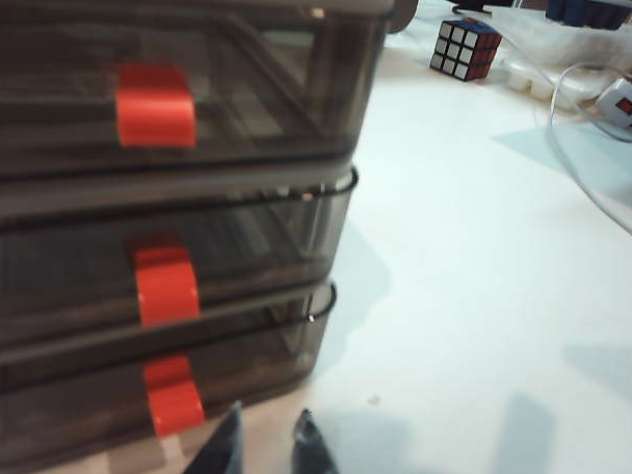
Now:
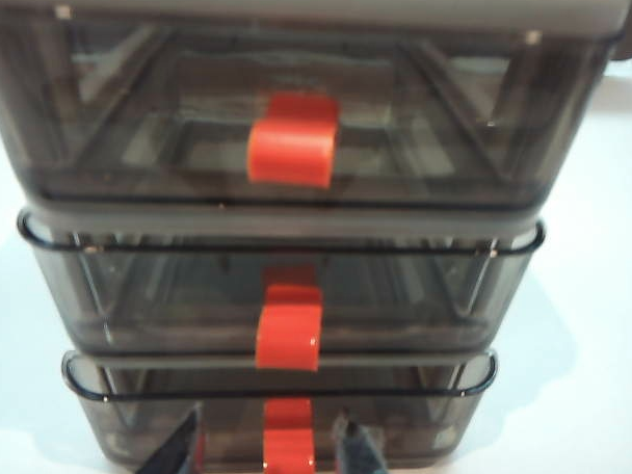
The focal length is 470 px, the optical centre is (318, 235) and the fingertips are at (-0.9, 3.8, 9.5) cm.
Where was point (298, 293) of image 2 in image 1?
[167, 254]
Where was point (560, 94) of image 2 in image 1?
[355, 62]
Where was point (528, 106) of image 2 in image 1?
[333, 73]
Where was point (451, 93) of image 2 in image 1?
[269, 65]
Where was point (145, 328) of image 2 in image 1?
[2, 321]
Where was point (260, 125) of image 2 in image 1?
[122, 93]
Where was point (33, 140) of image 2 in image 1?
out of view
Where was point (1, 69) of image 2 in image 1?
out of view
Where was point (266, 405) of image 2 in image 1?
[144, 369]
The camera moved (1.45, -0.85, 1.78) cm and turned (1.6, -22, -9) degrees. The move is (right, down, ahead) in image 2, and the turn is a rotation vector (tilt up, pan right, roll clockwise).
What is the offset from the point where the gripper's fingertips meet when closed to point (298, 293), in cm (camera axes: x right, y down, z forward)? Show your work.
Same point in image 1: (167, 254)
Lens distortion: small
With the camera's turn undone = (167, 254) rotated by (-1.6, 22, 9) degrees = (350, 257)
Shift in x = 350 − 298 = 52 px
Pixels from centre = 350 − 318 = 32 px
Depth = (focal length × move right − pixels from centre × move ahead) / shift = (470 × 1.45 − 32 × 1.78) / 52 = (681.5 − 56.96) / 52 = 624.54 / 52 = 12.0 cm
Right of the camera = (x − centre x) × depth / focal length = (298 − 318) × 12.0 / 470 = -0.5 cm
Down from the camera = (y − centre y) × depth / focal length = (293 − 235) × 12.0 / 470 = 1.5 cm
From the fingertips = (right, down, depth) − fingertips = (-0.5, 1.5, 12.0) − (-0.9, 3.8, 9.5) = (0.4, -2.3, 2.5) cm
If I closed now, would that point be between the fingertips? no
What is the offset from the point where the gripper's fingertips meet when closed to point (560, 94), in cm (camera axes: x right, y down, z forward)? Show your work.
Same point in image 1: (355, 62)
Lens distortion: small
With the camera's turn undone = (355, 62) rotated by (-1.6, 22, 9) degrees = (581, 80)
Shift in x = 581 − 560 = 21 px
Pixels from centre = 581 − 318 = 263 px
Depth = (focal length × move right − pixels from centre × move ahead) / shift = (470 × 1.45 − 263 × 1.78) / 21 = (681.5 − 468.14) / 21 = 213.36 / 21 = 10.2 cm
Right of the camera = (x − centre x) × depth / focal length = (560 − 318) × 10.2 / 470 = 5.3 cm
Down from the camera = (y − centre y) × depth / focal length = (94 − 235) × 10.2 / 470 = -3.1 cm
From the fingertips = (right, down, depth) − fingertips = (5.3, -3.1, 10.2) − (-0.9, 3.8, 9.5) = (6.2, -6.9, 0.7) cm
If I closed now, would that point be between the fingertips? no
